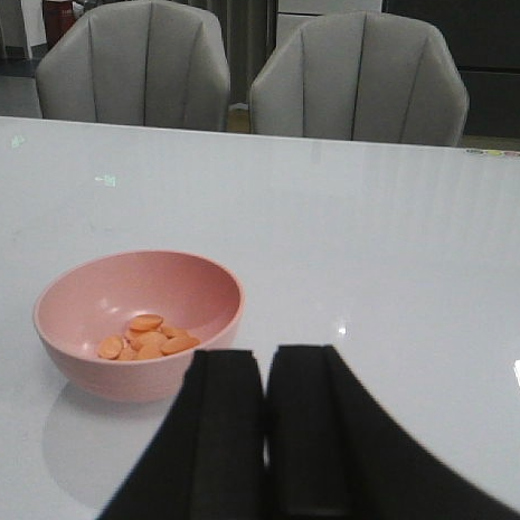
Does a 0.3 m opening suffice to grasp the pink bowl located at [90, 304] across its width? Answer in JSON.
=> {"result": true}
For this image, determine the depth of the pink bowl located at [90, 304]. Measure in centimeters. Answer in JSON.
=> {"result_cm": 39.8}
